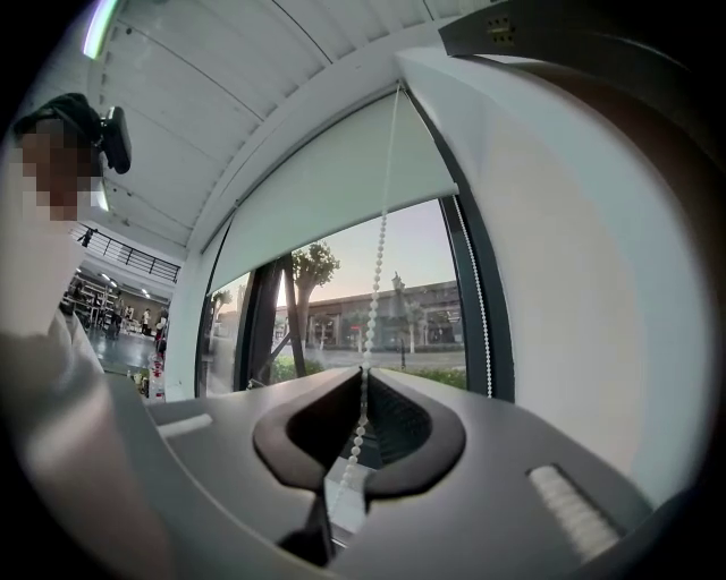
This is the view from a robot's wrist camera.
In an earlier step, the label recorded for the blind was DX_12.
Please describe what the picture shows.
A gripper with dark jaws is positioned around a white beaded chain in front of a window with a partly lowered pale roller blind, while a person wearing dark headgear stands on the left.
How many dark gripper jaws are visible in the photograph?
Two jaws
Tell me the distance from the viewpoint to the surface at (251,356). Give it in centimeters.
About 63.4 cm
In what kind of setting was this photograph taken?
Indoors, beside a window
What's the distance to the roller blind seen at (339,192) from the camera position? Give it in centimeters.
About 54.5 cm
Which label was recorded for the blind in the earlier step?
DX_12
